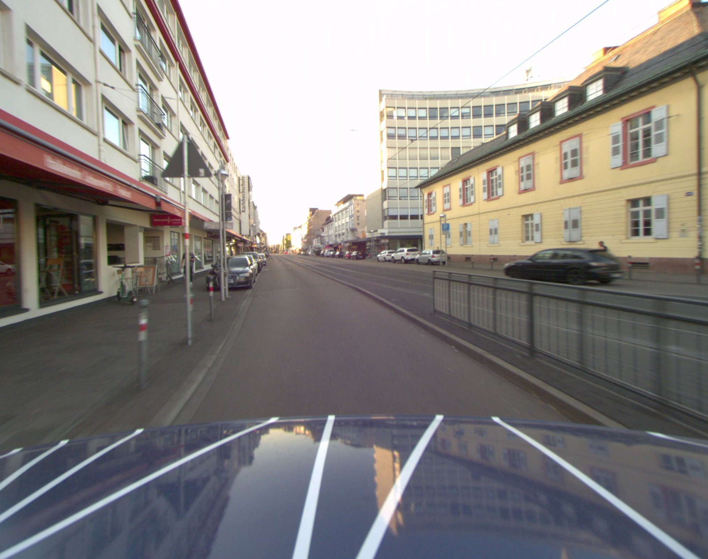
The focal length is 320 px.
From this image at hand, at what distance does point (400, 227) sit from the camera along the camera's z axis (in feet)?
168

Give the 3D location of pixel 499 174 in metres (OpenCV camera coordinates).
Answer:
(11.36, -8.33, 25.59)

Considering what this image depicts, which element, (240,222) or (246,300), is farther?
(240,222)

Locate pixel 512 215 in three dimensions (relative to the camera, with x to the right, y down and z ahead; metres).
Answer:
(11.81, -4.83, 24.63)

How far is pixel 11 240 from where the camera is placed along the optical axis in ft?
20.1

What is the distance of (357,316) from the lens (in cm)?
815

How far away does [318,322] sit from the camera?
7447 mm

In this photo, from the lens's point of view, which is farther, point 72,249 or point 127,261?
point 127,261

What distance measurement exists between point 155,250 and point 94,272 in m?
6.03

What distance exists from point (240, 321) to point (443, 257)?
79.3 feet

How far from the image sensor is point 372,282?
50.5 ft

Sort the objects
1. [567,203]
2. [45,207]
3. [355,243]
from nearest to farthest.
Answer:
[45,207]
[567,203]
[355,243]

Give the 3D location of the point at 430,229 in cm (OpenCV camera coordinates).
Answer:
(861, -578, 3692)

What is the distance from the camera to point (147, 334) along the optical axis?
21.3ft

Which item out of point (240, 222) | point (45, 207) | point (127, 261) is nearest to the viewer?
point (45, 207)

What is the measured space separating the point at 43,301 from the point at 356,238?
68061mm

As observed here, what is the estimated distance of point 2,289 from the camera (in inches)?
244

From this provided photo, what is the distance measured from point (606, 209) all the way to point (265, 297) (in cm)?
1859

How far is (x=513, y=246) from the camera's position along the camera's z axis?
24.9 meters

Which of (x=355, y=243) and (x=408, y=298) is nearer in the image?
(x=408, y=298)

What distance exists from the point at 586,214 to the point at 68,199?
77.1 feet

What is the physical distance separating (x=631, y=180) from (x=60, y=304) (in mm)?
23752

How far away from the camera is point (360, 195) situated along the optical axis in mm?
74983
